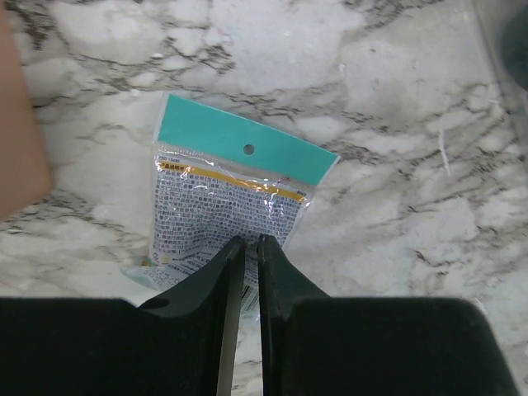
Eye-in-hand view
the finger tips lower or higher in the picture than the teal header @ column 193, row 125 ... Lower.
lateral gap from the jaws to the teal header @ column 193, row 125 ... 0.8 inches to the left.
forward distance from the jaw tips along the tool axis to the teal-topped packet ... 0.6 inches.
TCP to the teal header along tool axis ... 0.9 inches.
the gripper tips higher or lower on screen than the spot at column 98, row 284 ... Higher.
